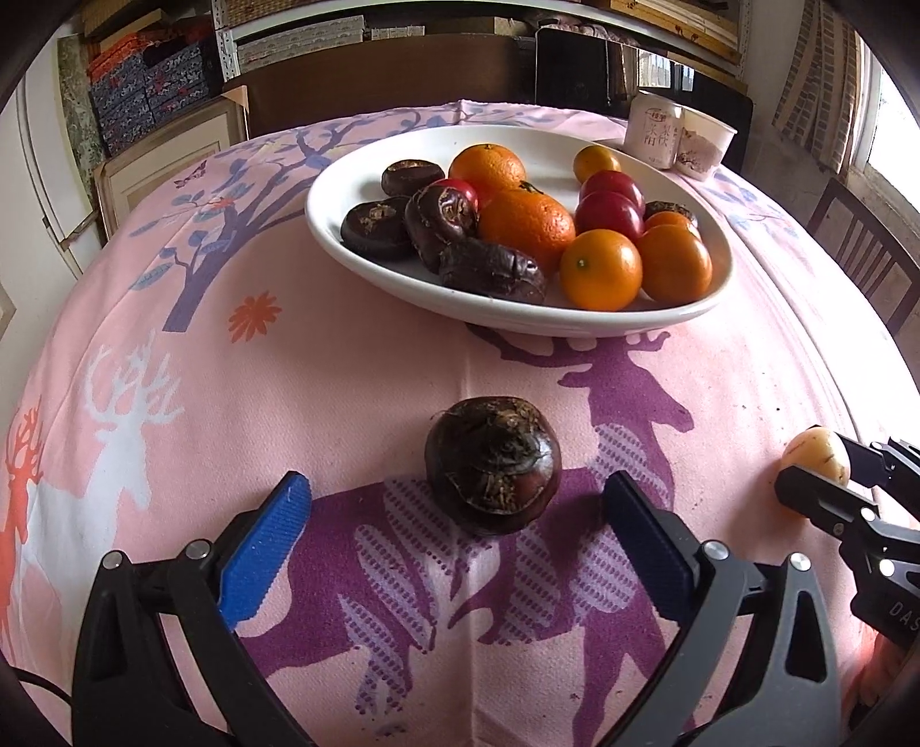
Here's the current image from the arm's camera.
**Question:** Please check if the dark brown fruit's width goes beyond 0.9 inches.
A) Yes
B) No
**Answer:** A

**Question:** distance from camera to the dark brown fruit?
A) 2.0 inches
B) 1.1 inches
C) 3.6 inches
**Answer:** C

